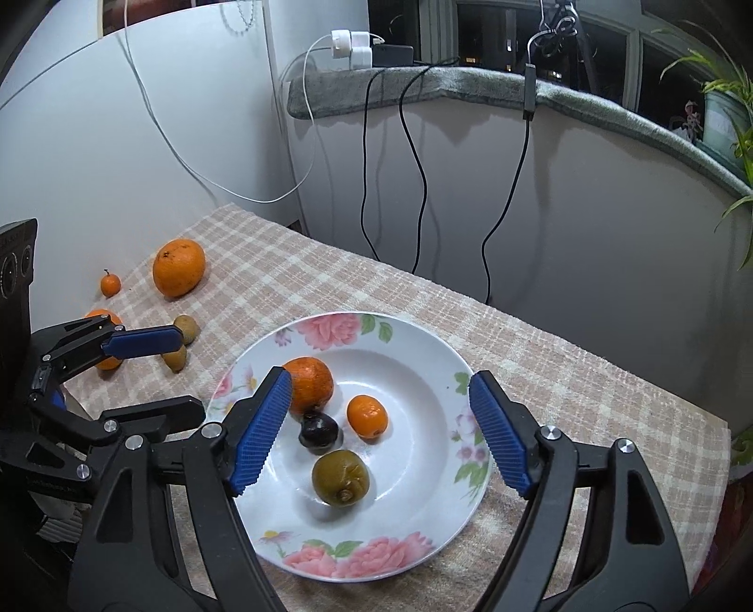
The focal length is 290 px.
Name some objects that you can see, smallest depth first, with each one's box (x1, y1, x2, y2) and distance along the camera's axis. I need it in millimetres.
green round fruit: [312, 449, 370, 507]; 128 mm
white floral plate: [207, 312, 489, 582]; 144 mm
dark purple fruit: [298, 411, 339, 450]; 157 mm
large orange fruit: [283, 357, 334, 415]; 168 mm
large orange fruit: [152, 239, 206, 298]; 266 mm

